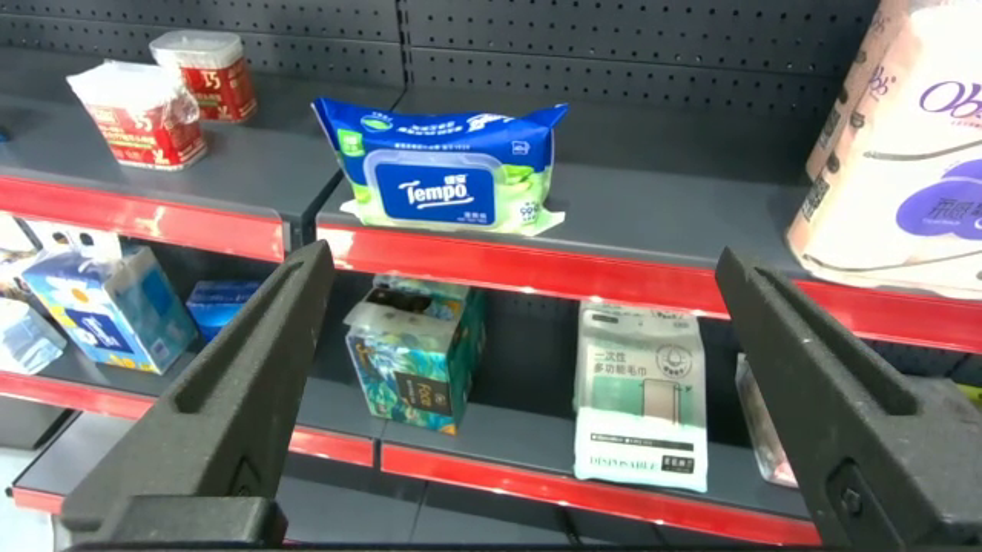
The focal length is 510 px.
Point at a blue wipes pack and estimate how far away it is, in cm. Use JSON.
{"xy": [448, 170], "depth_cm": 38.3}
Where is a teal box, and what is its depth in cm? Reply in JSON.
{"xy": [111, 299], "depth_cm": 67.5}
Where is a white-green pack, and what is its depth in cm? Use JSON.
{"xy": [639, 393], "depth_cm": 69.5}
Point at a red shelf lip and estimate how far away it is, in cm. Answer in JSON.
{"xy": [884, 315], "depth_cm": 39.4}
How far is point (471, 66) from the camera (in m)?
0.618
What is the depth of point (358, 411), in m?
0.736
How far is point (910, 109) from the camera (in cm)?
31.0
